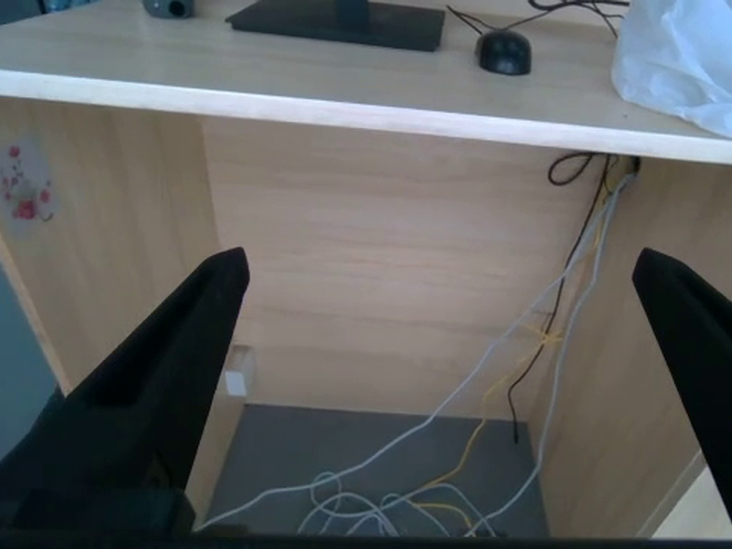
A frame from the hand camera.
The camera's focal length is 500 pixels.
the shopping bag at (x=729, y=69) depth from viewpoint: 35 cm.
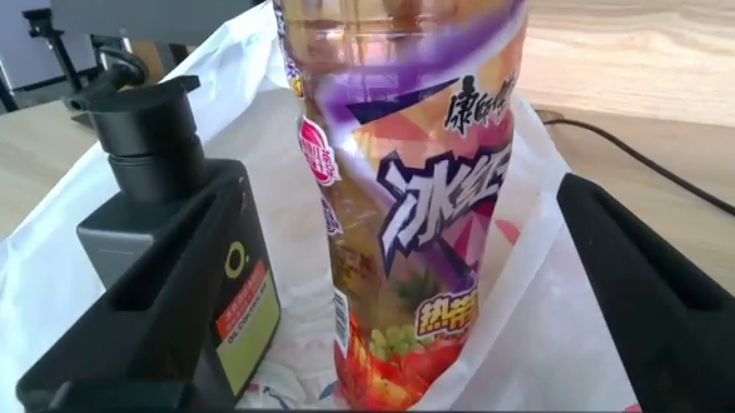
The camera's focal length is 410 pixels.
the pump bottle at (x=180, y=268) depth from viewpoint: 9 cm.
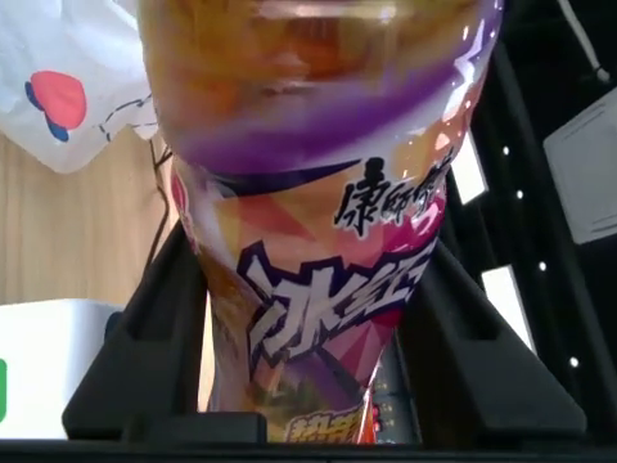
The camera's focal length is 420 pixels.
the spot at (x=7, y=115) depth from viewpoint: 17 cm.
